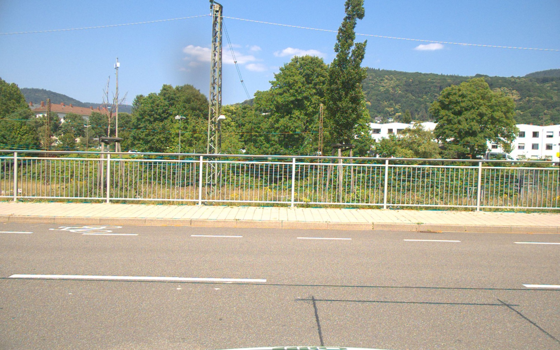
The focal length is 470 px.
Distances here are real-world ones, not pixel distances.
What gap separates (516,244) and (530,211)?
432cm

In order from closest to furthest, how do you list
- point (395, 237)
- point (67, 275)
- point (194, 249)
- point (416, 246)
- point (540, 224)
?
point (67, 275)
point (194, 249)
point (416, 246)
point (395, 237)
point (540, 224)

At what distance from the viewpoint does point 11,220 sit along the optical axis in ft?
32.6

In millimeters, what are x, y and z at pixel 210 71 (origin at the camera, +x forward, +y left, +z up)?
(26806, 4214, 5475)

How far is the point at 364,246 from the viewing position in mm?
7611

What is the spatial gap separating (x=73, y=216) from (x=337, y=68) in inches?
317

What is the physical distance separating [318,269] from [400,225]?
4898mm

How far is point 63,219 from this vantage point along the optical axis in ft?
33.9

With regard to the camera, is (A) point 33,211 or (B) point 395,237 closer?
(B) point 395,237

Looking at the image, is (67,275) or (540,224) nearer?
(67,275)

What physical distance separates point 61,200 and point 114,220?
2.09m

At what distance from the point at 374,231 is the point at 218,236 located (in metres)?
3.12

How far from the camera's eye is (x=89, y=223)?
9.68 meters

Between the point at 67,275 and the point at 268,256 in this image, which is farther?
the point at 268,256

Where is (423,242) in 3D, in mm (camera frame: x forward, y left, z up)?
(8130, -2397, -1152)

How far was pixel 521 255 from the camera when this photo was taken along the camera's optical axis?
705 cm

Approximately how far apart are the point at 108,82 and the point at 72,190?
3.29 metres

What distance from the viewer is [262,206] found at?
38.1 ft

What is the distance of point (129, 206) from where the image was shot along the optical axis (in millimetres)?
11254

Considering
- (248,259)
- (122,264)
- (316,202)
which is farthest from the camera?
(316,202)

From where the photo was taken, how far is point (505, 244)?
8050 mm

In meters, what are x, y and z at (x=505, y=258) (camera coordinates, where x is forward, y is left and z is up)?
(6.70, -3.14, -1.18)

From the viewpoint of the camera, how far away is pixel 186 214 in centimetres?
1046
